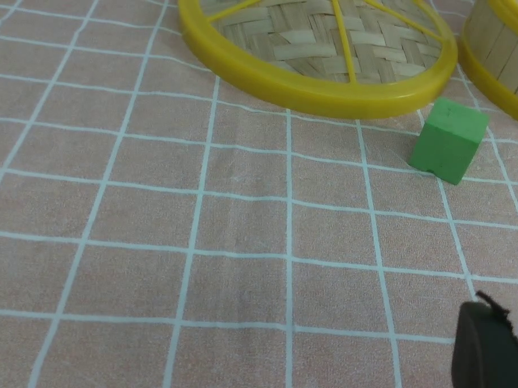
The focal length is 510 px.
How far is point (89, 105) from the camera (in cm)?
27.5
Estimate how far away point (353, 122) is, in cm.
31.4
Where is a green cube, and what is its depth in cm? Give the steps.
Position in the image: (448, 141)
Edge pixels: (434, 174), (464, 106)
Span in the image = √((464 - 434)² + (174 - 106)²) = 74 px
True span ≈ 4.2 cm
Depth = focal length × true span / span in the image = 510 × 4.2 / 74 = 28.9 cm
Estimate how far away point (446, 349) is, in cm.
21.9
